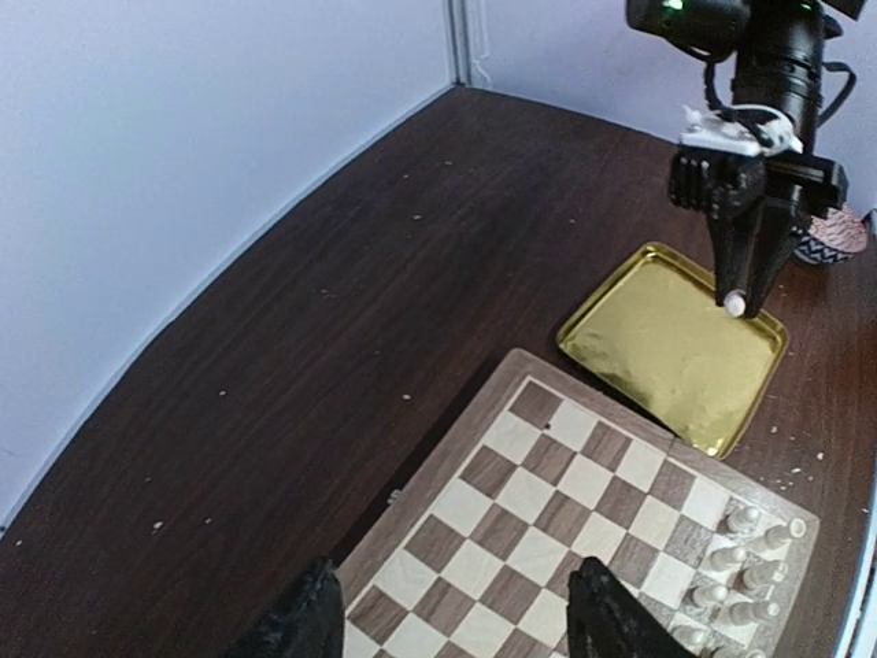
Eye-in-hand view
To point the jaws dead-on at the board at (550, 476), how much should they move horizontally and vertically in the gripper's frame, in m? 0.065 metres to the right, 0.120 metres down
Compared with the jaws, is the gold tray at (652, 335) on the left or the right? right
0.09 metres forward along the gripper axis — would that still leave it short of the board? yes
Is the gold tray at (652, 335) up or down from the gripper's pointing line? down
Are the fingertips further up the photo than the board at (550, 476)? no
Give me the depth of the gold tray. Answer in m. around 0.388 metres
